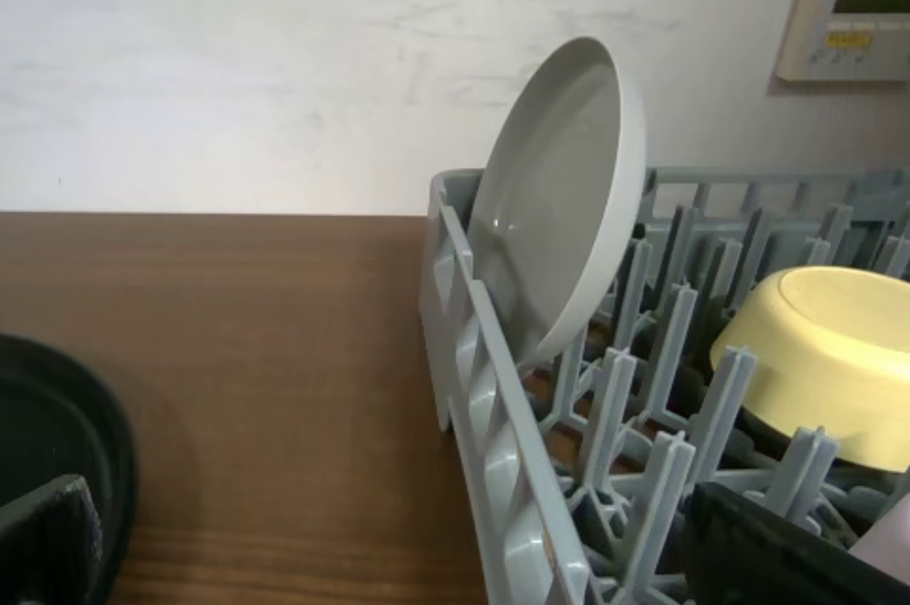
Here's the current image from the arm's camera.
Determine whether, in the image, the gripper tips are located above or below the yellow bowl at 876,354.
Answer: The gripper tips appear below the yellow bowl at 876,354 in the image.
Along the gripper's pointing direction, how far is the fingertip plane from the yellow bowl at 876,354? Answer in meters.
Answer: 0.150 meters.
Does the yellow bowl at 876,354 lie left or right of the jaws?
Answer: Right, as far as I can tell.
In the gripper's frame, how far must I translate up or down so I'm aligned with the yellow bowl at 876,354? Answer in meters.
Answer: Move the gripper 0.061 meters down.
